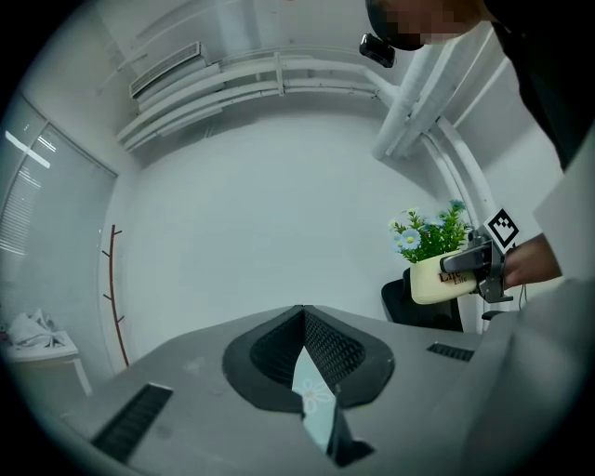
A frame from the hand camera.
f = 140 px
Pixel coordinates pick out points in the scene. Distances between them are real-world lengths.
* **measured distance the point at 216,296 to the point at 205,158:** 1195 mm.
* **measured distance the point at 270,258 to the point at 383,245:** 728 mm.
* **measured distance the point at 223,131 to the point at 201,292:** 1529 mm.
* **camera distance the point at 223,131 minus the point at 383,245:** 332 mm.
* **farther target (the point at 201,292, the point at 353,156):** The point at 353,156.
* **camera-to-point at 270,258 distance:** 828 mm.
* **the point at 216,296 distance from viewpoint:** 775 mm.
